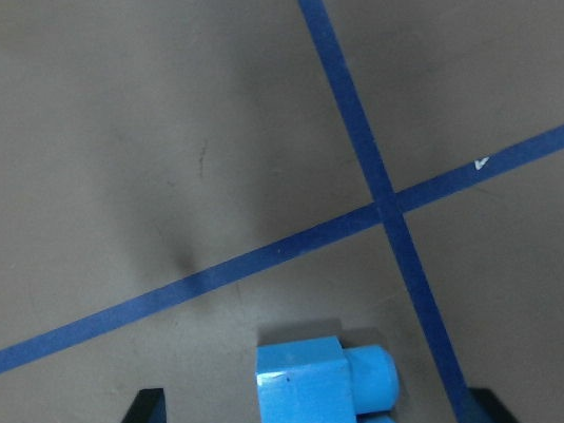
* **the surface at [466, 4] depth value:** 8in
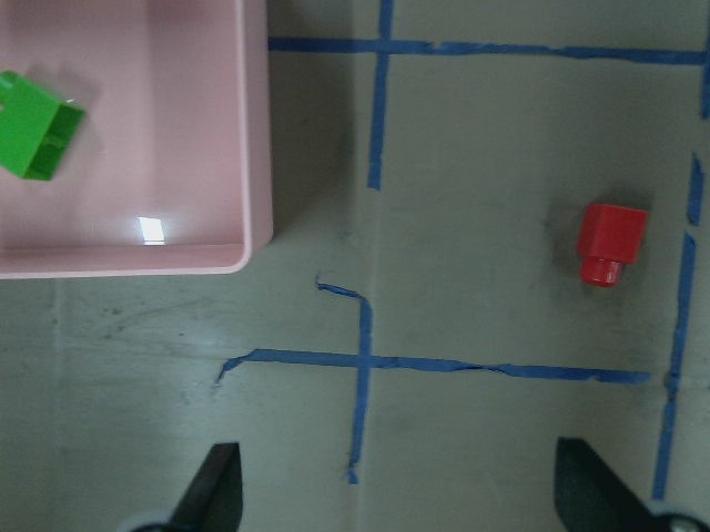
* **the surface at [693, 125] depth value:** 15in
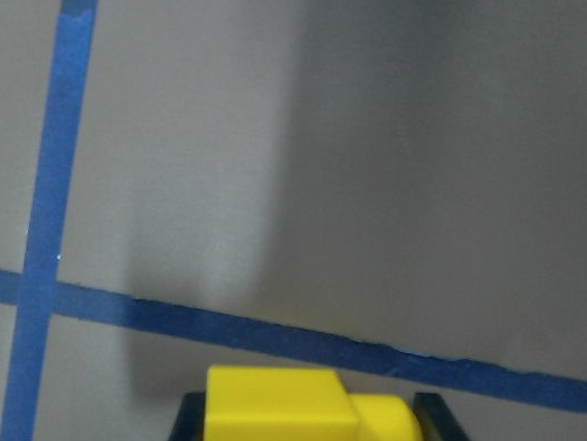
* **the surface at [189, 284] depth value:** 6in
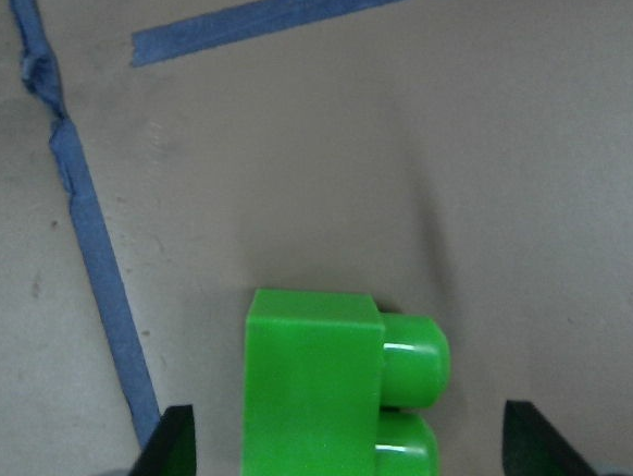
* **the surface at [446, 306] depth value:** 7in
